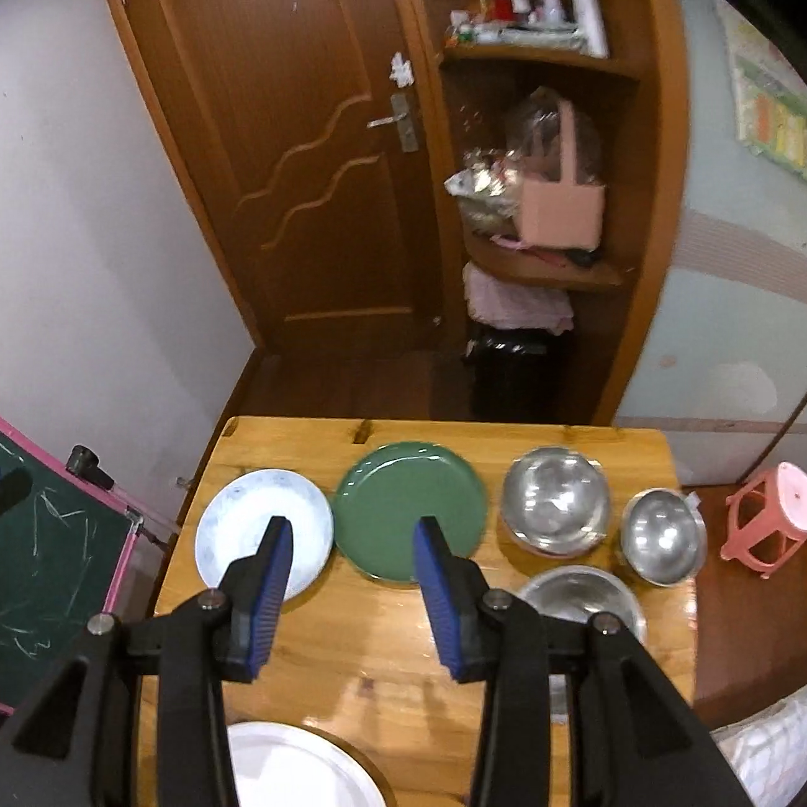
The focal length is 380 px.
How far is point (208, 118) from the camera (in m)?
0.867
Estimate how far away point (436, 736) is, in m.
0.273
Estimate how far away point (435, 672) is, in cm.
31.7
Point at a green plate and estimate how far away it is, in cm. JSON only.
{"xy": [400, 483], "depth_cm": 44.8}
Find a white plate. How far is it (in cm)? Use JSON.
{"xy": [234, 519], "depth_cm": 46.4}
